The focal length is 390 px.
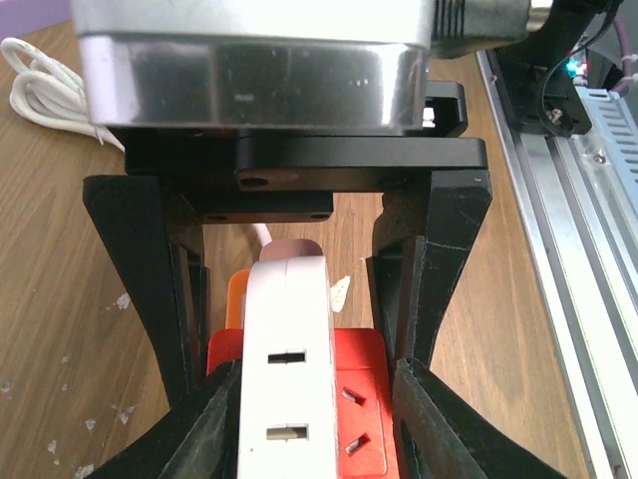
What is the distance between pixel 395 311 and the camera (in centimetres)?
14.2

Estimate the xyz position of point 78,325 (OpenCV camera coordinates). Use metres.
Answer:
(-0.136, 0.047, 0.220)

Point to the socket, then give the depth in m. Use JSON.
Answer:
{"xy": [359, 399], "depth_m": 0.125}

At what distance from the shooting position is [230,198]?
140 millimetres

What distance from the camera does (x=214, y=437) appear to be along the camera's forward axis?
0.262ft

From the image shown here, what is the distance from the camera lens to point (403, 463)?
9.4 cm

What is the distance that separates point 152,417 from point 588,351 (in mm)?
253

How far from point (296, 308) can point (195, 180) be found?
5.1 cm

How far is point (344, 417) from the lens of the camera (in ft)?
0.40

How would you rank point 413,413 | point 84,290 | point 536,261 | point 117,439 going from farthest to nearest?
point 536,261, point 84,290, point 117,439, point 413,413

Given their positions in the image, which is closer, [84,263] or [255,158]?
[255,158]

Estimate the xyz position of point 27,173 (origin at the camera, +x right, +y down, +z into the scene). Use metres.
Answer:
(-0.204, -0.050, 0.273)

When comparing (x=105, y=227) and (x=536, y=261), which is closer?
(x=105, y=227)

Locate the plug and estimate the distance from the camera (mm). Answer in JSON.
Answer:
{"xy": [287, 369], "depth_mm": 84}

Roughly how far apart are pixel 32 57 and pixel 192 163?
10.23 inches

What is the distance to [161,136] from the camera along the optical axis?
0.11 metres

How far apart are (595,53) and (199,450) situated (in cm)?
51.9

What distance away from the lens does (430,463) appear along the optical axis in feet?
0.26

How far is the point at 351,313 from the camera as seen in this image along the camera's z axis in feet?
0.77
